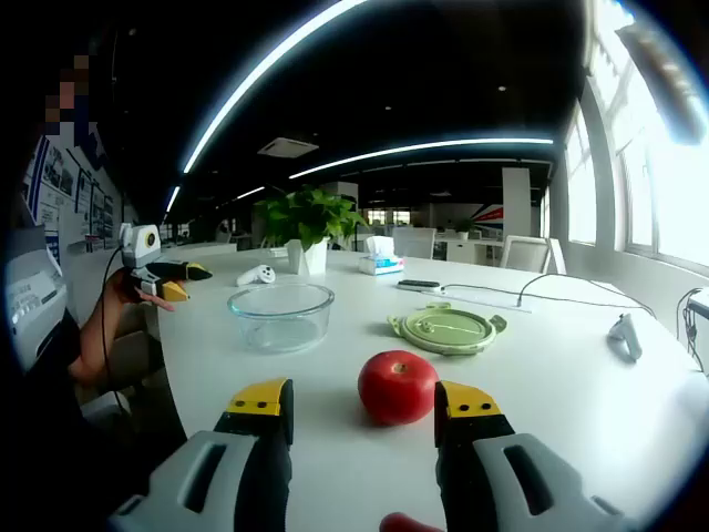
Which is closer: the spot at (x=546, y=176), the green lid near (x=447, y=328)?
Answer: the green lid near (x=447, y=328)
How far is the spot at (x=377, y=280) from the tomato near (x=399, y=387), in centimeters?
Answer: 57.9cm
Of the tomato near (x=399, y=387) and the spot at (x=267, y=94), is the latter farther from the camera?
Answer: yep
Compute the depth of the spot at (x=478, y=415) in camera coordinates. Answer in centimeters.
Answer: 6.8cm
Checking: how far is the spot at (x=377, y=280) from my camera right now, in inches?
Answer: 29.2in
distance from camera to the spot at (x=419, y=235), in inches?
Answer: 87.6in
